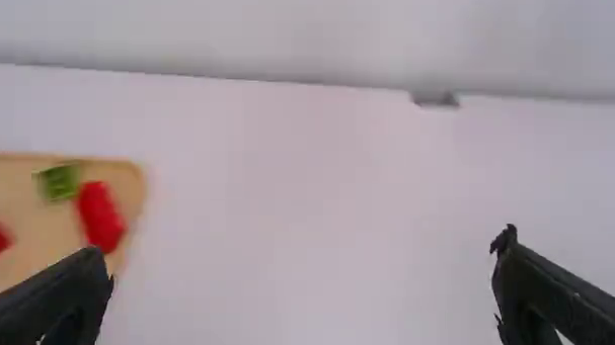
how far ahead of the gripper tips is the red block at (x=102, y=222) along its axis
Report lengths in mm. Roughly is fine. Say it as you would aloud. Two hundred seven millimetres
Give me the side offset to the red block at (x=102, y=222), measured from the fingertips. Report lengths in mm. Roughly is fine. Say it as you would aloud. Left: one hundred seventy-seven millimetres
